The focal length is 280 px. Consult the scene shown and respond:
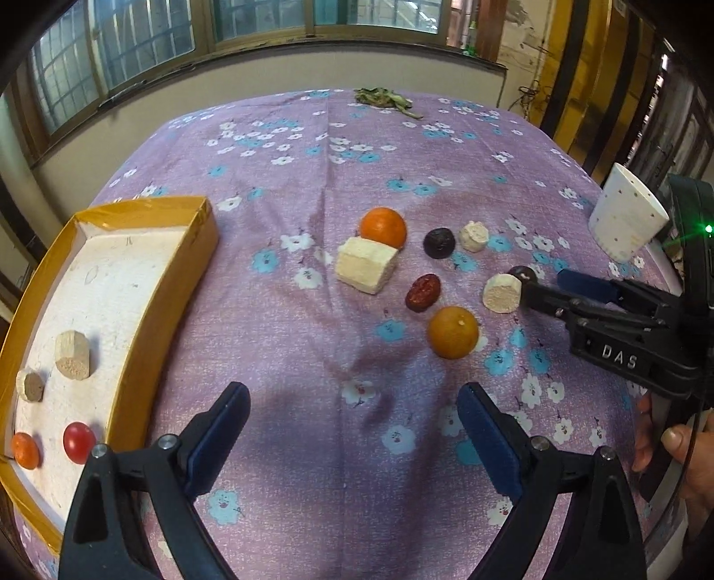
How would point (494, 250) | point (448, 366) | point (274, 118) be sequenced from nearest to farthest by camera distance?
point (448, 366)
point (494, 250)
point (274, 118)

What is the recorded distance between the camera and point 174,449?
0.062 m

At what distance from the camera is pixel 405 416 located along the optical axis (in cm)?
14.3

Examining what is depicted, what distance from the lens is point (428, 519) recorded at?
4.39 inches

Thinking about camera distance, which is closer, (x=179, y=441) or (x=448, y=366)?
(x=179, y=441)

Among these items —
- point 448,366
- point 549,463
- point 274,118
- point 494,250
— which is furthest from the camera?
point 274,118

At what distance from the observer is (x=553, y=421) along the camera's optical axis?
0.450 feet

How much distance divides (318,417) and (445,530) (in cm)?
10.0

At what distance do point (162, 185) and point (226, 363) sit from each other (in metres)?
0.282

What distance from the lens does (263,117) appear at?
1.215 feet

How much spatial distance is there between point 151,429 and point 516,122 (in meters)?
0.782

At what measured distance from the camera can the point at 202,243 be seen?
0.609 ft

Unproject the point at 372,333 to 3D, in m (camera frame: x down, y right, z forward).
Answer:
(0.016, 0.013, 0.170)

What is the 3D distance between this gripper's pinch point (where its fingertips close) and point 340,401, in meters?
0.026

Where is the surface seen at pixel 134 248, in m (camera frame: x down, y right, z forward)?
(-0.059, -0.219, 0.207)

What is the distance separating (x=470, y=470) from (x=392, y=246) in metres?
0.156

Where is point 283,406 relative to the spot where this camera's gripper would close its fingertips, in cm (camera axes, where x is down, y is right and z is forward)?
(2.2, -3.9, 1.6)

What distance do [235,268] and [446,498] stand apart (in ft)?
0.693

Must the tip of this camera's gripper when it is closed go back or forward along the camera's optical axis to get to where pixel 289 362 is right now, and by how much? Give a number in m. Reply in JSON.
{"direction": "forward", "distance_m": 0.029}

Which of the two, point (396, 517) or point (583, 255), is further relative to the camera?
point (583, 255)

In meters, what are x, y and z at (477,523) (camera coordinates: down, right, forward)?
(0.122, 0.071, 0.107)

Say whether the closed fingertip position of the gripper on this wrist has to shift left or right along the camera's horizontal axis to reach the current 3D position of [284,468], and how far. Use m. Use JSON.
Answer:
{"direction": "left", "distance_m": 0.037}

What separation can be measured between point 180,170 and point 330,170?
0.217m

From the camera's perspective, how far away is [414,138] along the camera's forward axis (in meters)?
0.328

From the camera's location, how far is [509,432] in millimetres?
73

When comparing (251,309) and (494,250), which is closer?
(251,309)

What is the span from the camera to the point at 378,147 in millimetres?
305
